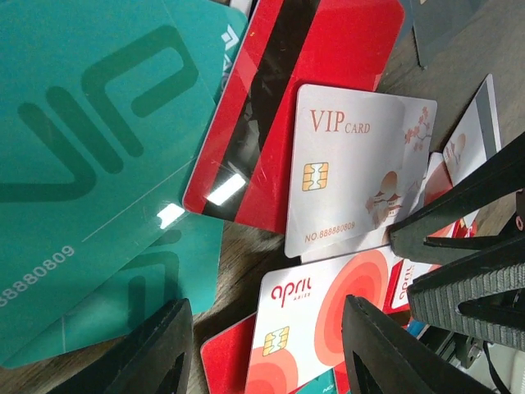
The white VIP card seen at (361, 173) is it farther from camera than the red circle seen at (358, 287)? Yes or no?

No.

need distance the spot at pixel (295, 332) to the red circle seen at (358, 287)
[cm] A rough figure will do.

4 cm.

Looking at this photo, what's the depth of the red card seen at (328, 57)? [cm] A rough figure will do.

10 cm.

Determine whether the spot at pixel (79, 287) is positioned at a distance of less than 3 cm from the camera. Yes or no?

No.

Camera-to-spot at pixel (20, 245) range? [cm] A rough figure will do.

7 cm.

